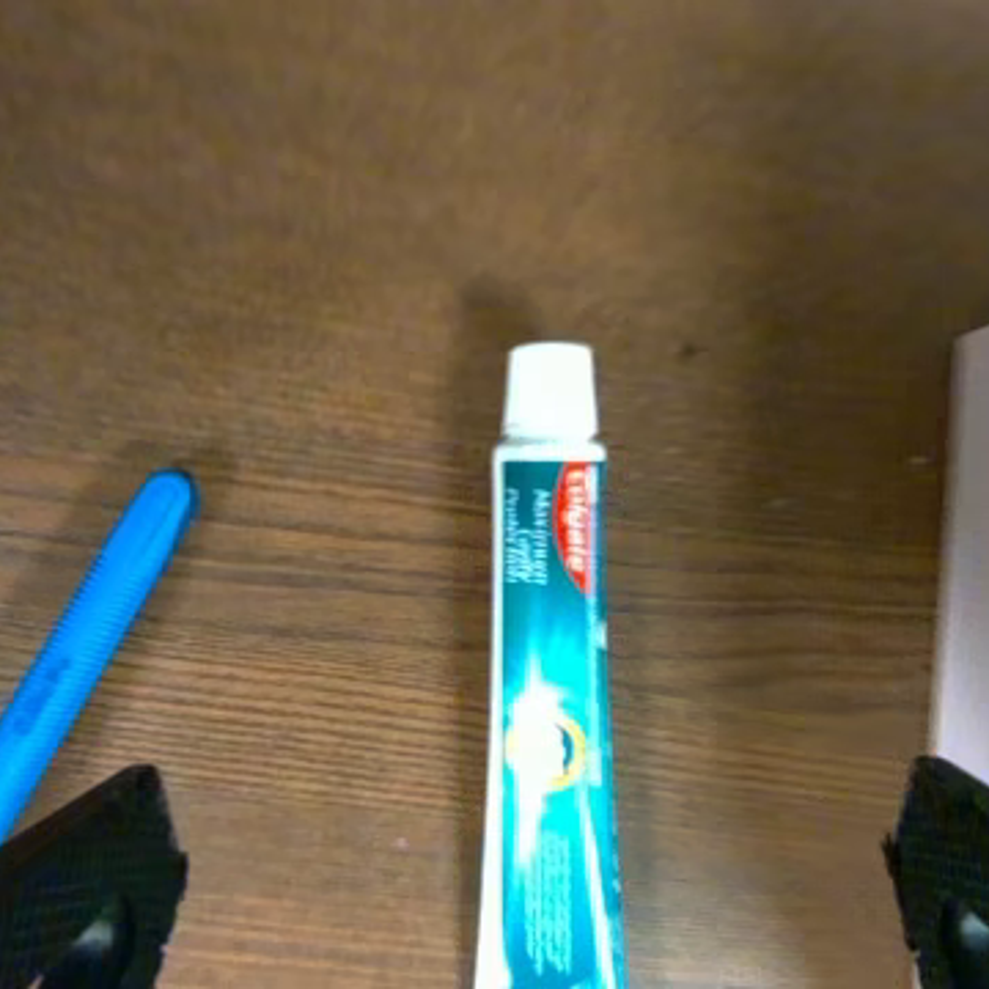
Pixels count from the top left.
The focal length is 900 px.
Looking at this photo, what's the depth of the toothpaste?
16.7 cm
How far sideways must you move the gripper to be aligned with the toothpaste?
0.2 cm right
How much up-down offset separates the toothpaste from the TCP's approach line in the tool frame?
6.4 cm down
